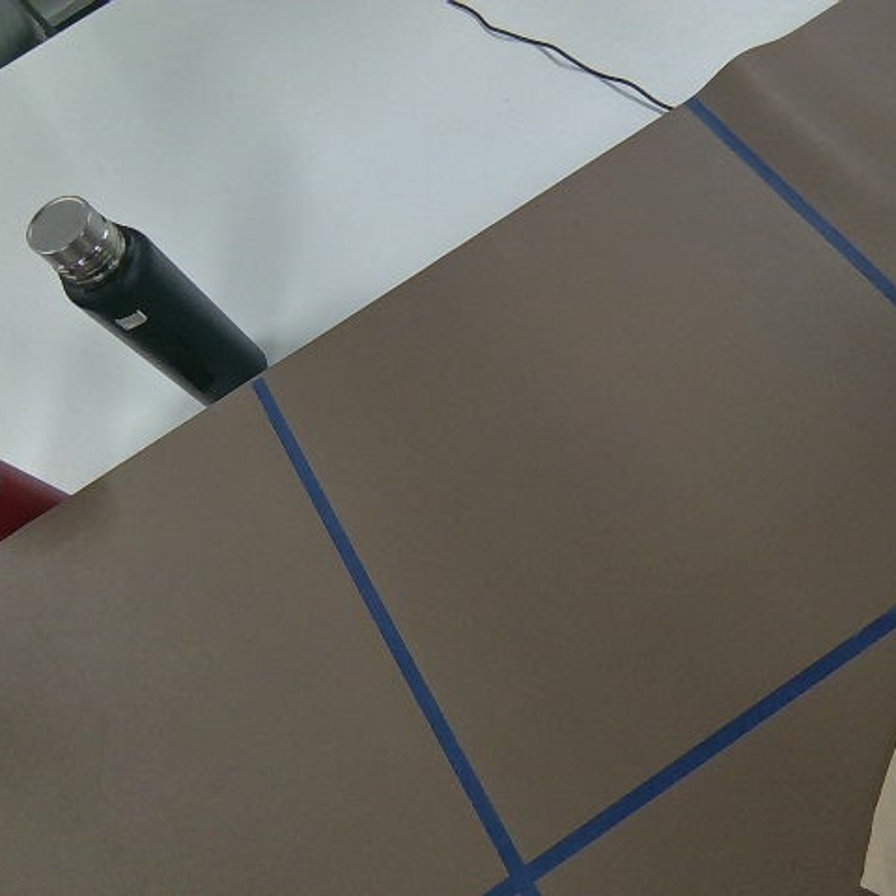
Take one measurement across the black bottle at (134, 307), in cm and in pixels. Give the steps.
True size: about 6.7 cm
Edge pixels: (112, 331), (174, 267)
Apparent size = sqrt((174 - 112)^2 + (331 - 267)^2) = 89 px
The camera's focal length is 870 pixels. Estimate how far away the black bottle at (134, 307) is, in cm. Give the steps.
Depth = focal length * true size / apparent size = 870 * 6.7 / 89 = 65.5 cm
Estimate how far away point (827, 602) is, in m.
0.515
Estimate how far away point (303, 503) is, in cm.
60.9
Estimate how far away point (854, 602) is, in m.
0.512
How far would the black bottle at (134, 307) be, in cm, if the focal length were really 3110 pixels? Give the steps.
Depth = focal length * true size / apparent size = 3110 * 6.7 / 89 = 234.1 cm
